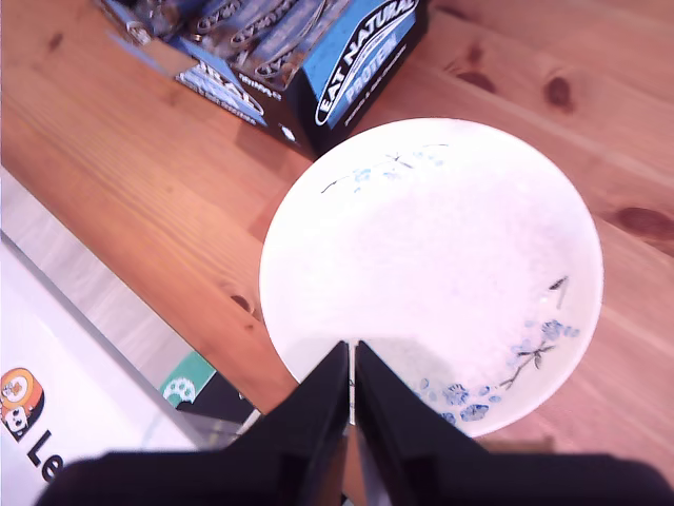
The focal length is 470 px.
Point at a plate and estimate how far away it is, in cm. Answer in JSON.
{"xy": [434, 241], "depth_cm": 30.6}
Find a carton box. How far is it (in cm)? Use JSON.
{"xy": [298, 67], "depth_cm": 26.8}
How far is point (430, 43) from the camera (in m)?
0.372
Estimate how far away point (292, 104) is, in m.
0.285
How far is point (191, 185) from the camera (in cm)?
37.8
